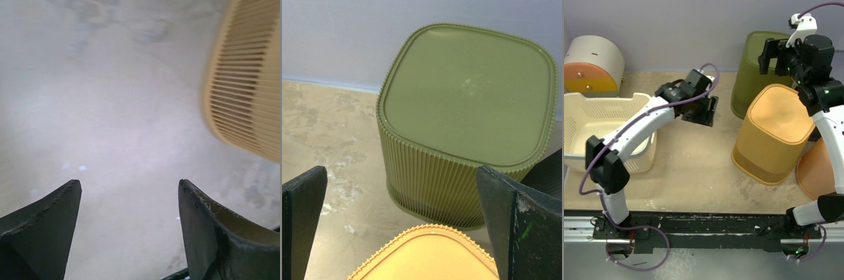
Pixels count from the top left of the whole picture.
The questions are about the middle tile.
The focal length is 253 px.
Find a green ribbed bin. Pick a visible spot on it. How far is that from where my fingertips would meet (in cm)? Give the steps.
Where the fingertips would meet: pixel (400, 170), depth ≈ 15.0 cm
Green ribbed bin: pixel (467, 94), depth ≈ 29.7 cm
Forward = object depth − fingertip depth = 29.7 − 15.0 = 14.7 cm
Right of the fingertips ≈ 7.7 cm
Down from the fingertips ≈ -7.4 cm
Straight-line distance = √(forward² + right² + down²) = √(14.7² + 7.7² + (-7.4)²) = 18.2 cm
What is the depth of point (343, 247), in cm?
51.6
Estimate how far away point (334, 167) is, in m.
0.592
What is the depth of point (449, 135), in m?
0.276
